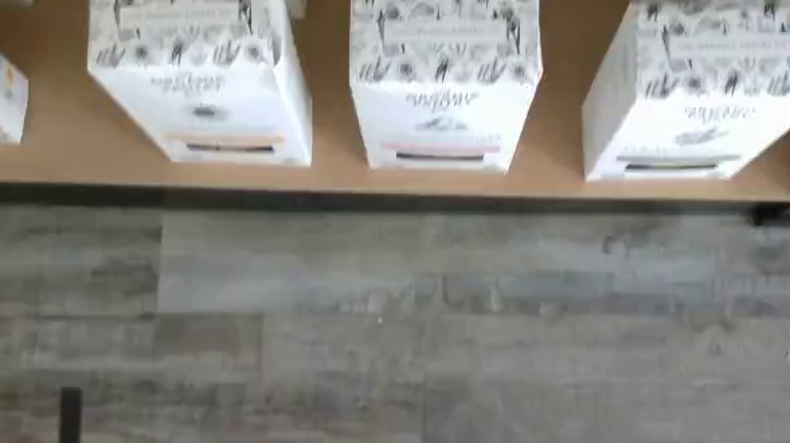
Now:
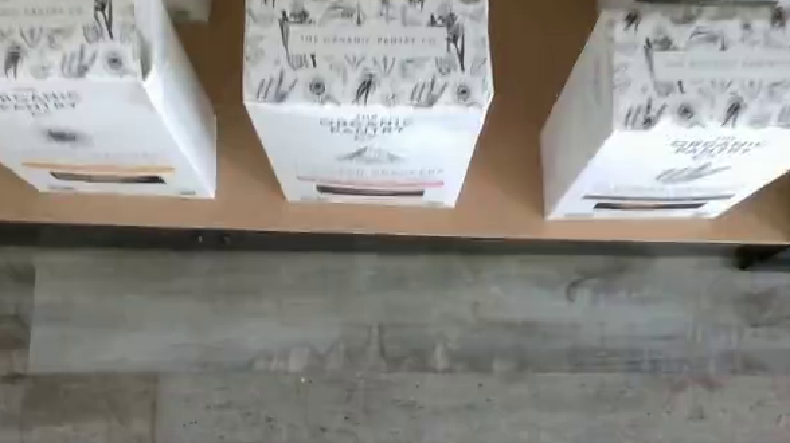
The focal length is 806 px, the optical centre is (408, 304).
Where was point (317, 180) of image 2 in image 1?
[398, 147]
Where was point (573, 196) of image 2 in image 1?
[607, 158]
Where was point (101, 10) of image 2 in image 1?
[244, 11]
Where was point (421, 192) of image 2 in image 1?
[481, 157]
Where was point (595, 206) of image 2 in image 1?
[626, 167]
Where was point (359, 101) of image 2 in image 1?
[438, 79]
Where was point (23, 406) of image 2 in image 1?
[154, 340]
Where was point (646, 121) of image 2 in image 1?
[663, 92]
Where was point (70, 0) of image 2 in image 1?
[220, 4]
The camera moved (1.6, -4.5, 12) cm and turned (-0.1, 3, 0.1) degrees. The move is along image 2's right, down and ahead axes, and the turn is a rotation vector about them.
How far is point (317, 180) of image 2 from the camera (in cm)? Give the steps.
In image 1: (398, 147)
Lens distortion: small
With the camera's turn undone = (398, 147) rotated by (0.1, -3, -0.1) degrees = (355, 145)
Shift in x = 355 − 317 = 38 px
Pixels from centre = 355 − 408 = -53 px
Depth = (focal length × move right − pixels from centre × move ahead) / shift = (806 × 1.6 − (-53) × 12) / 38 = (1289.6 − (-636)) / 38 = 1925.6 / 38 = 50.7 cm
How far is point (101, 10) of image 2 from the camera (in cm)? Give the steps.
In image 1: (244, 11)
Lens distortion: small
With the camera's turn undone = (244, 11) rotated by (0.1, -3, -0.1) degrees = (199, 6)
Shift in x = 199 − 101 = 98 px
Pixels from centre = 199 − 408 = -209 px
Depth = (focal length × move right − pixels from centre × move ahead) / shift = (806 × 1.6 − (-209) × 12) / 98 = (1289.6 − (-2508)) / 98 = 3797.6 / 98 = 38.8 cm
